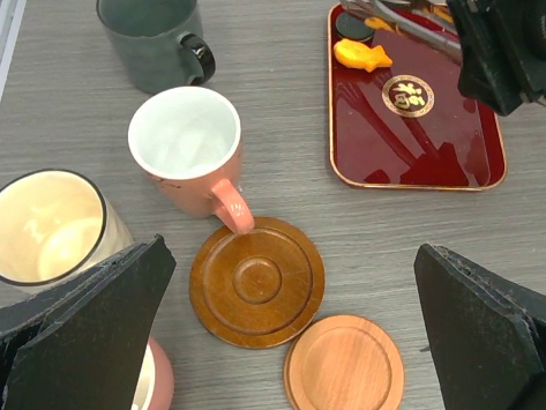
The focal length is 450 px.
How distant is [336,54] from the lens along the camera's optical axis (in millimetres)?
477

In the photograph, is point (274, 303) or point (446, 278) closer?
point (446, 278)

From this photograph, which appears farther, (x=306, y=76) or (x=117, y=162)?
(x=306, y=76)

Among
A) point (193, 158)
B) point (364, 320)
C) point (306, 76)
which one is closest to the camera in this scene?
point (364, 320)

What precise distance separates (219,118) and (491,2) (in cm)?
20.7

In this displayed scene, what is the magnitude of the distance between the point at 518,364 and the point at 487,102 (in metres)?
0.319

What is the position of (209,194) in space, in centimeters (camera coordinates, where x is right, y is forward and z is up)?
(-4.8, 35.3, 0.8)

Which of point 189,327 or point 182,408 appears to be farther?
point 189,327

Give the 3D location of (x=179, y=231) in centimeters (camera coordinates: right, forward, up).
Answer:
(-8.3, 41.0, -2.3)

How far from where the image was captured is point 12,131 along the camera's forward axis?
0.460 meters

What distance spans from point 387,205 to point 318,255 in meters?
0.091

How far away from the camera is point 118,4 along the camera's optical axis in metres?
0.431

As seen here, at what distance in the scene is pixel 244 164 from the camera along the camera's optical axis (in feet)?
1.434

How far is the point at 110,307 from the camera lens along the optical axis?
4.35 inches

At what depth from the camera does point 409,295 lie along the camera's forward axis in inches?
14.96

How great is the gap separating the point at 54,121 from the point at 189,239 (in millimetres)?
193

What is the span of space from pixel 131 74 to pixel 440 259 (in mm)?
407

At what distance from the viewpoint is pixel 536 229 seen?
15.85 inches

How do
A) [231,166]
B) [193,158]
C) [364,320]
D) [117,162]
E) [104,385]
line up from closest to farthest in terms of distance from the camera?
[104,385] → [231,166] → [364,320] → [193,158] → [117,162]

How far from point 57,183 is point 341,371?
25.6cm

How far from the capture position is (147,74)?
0.444m

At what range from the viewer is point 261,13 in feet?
1.716

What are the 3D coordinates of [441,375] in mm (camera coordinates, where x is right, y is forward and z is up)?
(47, 124, -48)
